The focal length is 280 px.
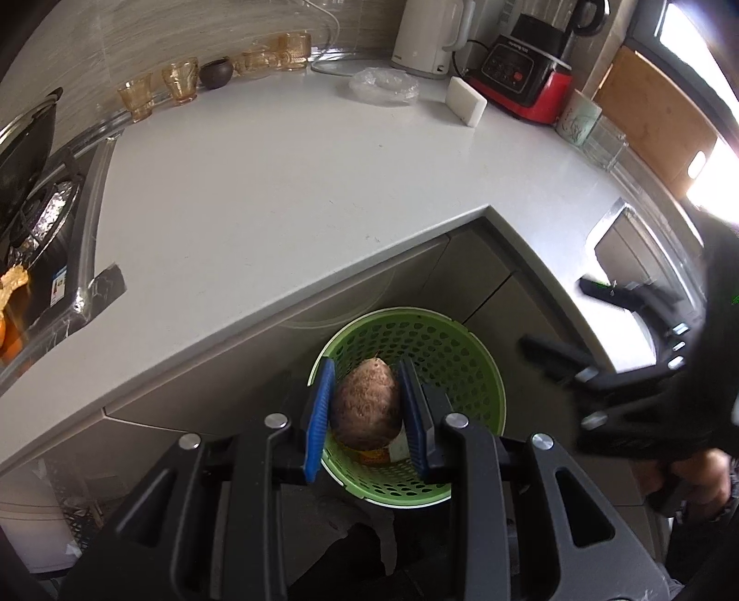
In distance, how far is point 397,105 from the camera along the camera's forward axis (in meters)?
0.39

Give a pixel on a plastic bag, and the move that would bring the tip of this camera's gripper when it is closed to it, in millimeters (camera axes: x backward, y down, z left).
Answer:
(383, 86), offset (-262, -411, -34)

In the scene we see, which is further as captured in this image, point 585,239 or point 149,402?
point 585,239

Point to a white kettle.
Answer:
[429,37]

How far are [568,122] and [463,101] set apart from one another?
347 mm

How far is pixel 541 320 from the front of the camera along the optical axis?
298mm

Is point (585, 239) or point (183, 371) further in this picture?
point (585, 239)

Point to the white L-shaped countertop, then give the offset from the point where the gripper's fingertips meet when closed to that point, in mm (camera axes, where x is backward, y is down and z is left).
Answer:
(277, 194), offset (-124, -138, 84)

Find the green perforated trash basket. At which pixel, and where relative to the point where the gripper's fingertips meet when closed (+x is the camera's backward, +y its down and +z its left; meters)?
[466,369], offset (-0.282, 0.071, -0.159)

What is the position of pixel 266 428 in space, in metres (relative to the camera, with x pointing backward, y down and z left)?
(-0.071, 0.036, 0.027)

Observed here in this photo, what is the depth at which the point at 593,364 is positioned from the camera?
10.3cm

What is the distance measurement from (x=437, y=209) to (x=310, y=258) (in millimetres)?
138

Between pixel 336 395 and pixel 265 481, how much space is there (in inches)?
2.12

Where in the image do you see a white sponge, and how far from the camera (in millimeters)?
(467, 101), 361 millimeters

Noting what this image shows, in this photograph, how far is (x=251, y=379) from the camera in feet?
1.09

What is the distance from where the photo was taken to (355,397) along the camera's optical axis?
10.1 cm

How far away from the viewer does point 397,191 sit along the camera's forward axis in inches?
10.85

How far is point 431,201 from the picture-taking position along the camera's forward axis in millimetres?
275

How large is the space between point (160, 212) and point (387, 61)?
2.291ft

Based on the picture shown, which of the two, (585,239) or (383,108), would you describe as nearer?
(585,239)

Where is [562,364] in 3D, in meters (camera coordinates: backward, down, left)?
(-0.115, 0.032, -0.100)

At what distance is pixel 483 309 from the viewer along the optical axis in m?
0.39
